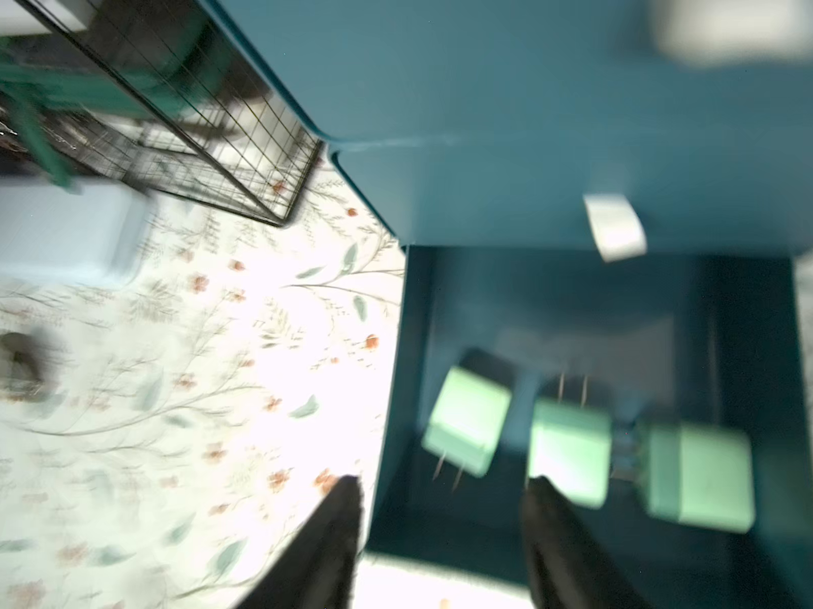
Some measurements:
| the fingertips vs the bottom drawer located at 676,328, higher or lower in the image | Lower |
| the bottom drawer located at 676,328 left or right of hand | Right |
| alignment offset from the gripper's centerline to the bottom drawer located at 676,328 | Right by 14.0 cm, then down by 2.2 cm |
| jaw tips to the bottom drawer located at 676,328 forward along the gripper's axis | 12.1 cm |
